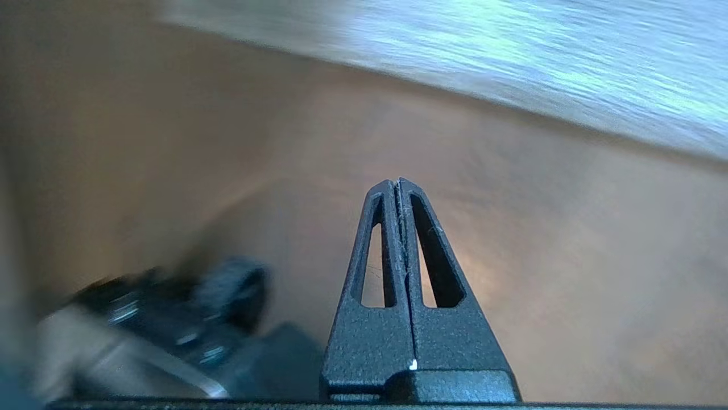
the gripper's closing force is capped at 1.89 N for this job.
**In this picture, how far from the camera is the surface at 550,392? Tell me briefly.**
About 50.5 cm from the camera.

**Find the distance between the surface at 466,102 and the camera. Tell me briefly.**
The depth is 43.1 cm.

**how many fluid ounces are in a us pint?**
16 us fluid ounces

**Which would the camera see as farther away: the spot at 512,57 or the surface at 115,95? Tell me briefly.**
The surface at 115,95 is the farther one.

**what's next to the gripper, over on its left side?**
there's a blurry dark object with some shiny bits to the left of the gripper.

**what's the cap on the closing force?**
the closing force is capped at 1.89 N.

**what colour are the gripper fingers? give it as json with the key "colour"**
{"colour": "black"}

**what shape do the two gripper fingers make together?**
together they make a tall triangle that narrows to a tip.

